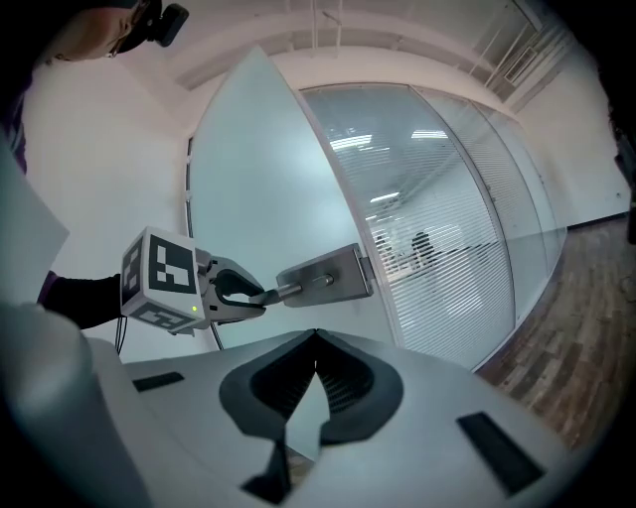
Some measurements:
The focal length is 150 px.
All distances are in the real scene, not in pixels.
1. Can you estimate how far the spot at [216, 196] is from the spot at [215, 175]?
around 16.4 cm
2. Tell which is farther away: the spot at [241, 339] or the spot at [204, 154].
the spot at [204, 154]
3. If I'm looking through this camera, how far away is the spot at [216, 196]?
around 72.8 cm
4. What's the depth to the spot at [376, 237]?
around 66.8 cm
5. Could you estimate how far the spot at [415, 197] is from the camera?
around 67.8 cm
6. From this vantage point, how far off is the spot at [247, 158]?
around 74.4 cm
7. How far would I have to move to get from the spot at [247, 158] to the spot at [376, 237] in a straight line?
around 84.1 cm
